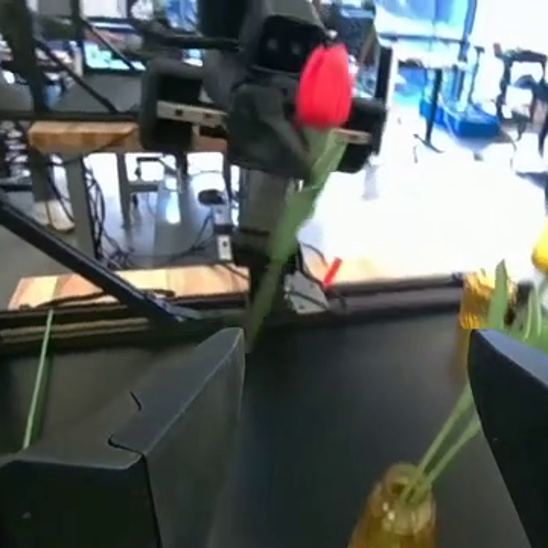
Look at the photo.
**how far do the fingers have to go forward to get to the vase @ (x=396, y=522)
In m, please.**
0.169m

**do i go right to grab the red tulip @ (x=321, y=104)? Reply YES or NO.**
NO

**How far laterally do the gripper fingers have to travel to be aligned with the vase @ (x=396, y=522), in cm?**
Right 4.2cm

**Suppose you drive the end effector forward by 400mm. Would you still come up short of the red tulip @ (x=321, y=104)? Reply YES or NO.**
NO

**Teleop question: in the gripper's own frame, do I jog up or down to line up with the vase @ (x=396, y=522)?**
Down

